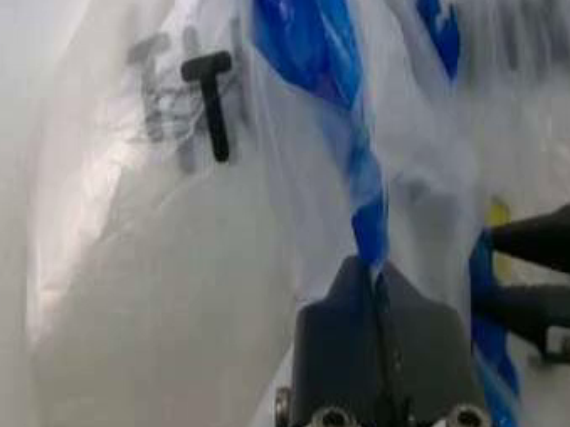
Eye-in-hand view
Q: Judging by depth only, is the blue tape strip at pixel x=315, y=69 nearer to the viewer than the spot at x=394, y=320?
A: No
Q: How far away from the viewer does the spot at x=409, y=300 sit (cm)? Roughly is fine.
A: Roughly 12 cm
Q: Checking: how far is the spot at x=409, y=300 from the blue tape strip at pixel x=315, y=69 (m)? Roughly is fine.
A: Roughly 0.06 m
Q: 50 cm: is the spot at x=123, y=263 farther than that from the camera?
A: No
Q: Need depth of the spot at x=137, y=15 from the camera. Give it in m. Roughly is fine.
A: Roughly 0.21 m
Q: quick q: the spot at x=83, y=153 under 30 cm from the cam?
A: Yes
